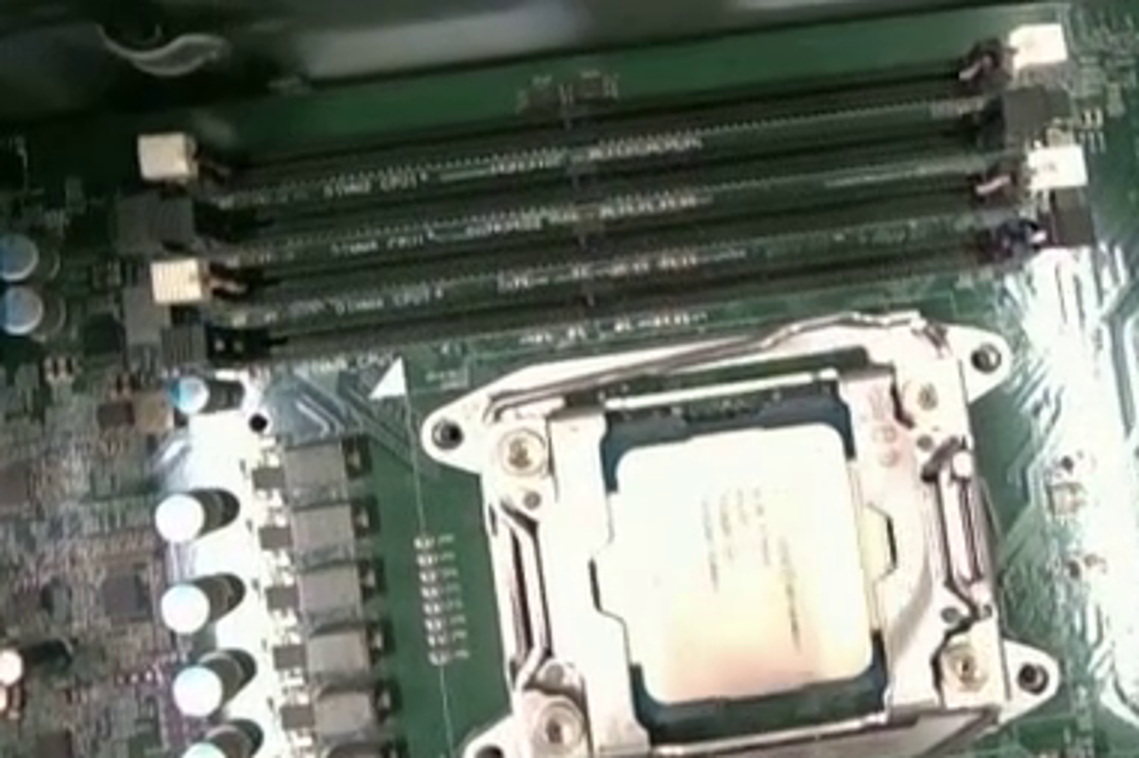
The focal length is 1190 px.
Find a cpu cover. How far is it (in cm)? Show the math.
Pixel: (544, 549)
Edges: (496, 593), (989, 527)
Size in pixels = √((989 - 496)² + (593 - 527)²) = 497 px
Real size ≈ 8.4 cm
Depth = focal length · real size / size in pixels = 1190 · 8.4 / 497 = 20.1 cm
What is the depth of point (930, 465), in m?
0.20
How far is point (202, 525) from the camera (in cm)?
19.5
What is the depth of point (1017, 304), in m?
0.21
